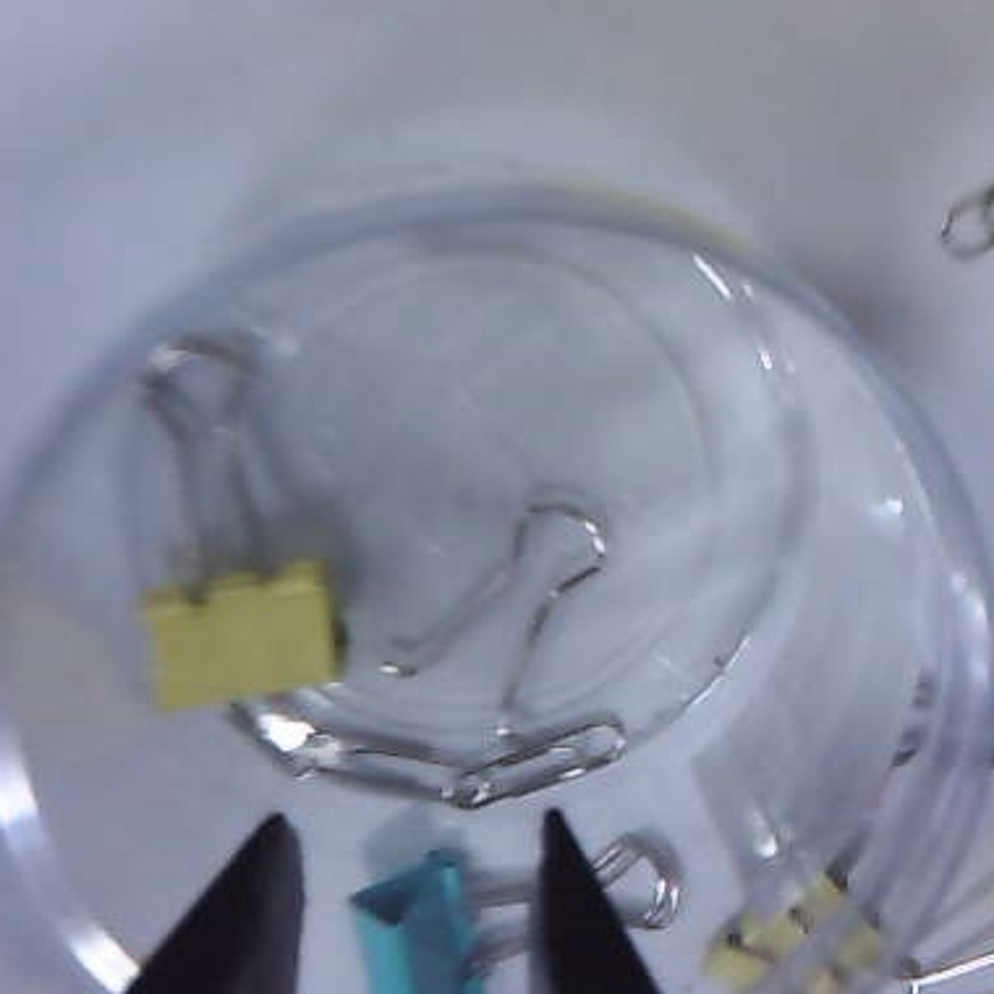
<question>If the image is turned a quarter turn clockwise, does the tiny yellow binder clip at (236, 631) end up higher or lower than the blue clip at (414, 924)?</question>
<answer>higher</answer>
<question>If the tiny yellow binder clip at (236, 631) is going to bump into the blue clip at (414, 924) by moving sideways, it has to move which way in the picture, right or left?</question>
<answer>right</answer>
<question>Reading the image from its top edge downward, does the blue clip at (414, 924) come before the tiny yellow binder clip at (236, 631)?</question>
<answer>no</answer>
